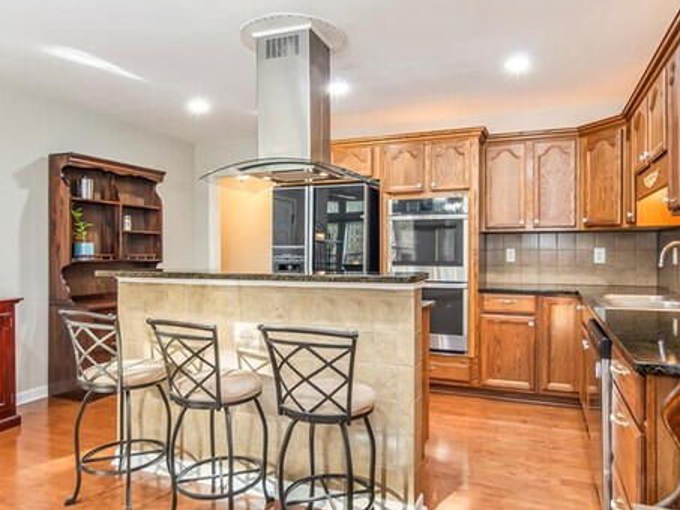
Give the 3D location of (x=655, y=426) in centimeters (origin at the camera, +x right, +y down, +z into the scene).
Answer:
(99, 54, 150)

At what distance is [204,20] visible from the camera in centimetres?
277

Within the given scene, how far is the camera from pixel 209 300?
2.68m

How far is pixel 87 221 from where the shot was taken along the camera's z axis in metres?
4.55

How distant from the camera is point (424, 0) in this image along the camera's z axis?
2.52 metres

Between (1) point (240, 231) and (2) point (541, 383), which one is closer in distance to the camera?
(2) point (541, 383)

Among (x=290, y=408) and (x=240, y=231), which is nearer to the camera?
(x=290, y=408)

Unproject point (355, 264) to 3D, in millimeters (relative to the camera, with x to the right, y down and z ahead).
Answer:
(137, 87, 4310)

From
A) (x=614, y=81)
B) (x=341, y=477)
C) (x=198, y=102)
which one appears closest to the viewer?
(x=341, y=477)

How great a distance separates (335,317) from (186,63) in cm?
221

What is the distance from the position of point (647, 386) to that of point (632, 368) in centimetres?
8

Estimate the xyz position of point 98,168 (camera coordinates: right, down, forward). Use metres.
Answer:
(-2.11, -0.76, 4.39)

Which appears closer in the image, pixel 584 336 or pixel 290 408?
pixel 290 408

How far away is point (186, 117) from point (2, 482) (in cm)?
339

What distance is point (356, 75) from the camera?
11.8ft

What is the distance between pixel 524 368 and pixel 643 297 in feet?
3.62

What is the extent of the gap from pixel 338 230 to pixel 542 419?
222 centimetres

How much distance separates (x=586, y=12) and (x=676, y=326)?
5.60 ft

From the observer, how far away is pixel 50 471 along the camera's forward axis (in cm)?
278

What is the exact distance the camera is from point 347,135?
17.3 ft

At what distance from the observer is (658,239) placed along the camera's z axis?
400 centimetres

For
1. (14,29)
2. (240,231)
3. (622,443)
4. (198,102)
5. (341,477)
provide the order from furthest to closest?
(240,231), (198,102), (14,29), (341,477), (622,443)

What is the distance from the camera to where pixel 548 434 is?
3225 millimetres
